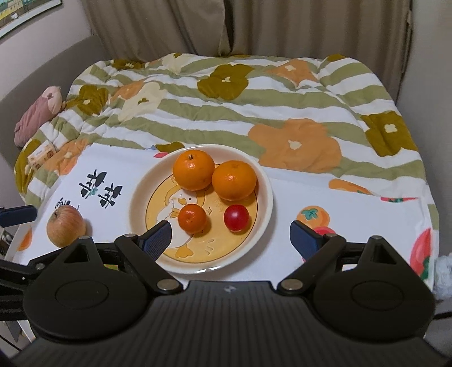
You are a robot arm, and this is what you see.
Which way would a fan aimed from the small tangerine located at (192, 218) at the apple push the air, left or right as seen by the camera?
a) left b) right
a
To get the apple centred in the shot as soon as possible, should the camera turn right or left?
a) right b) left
b
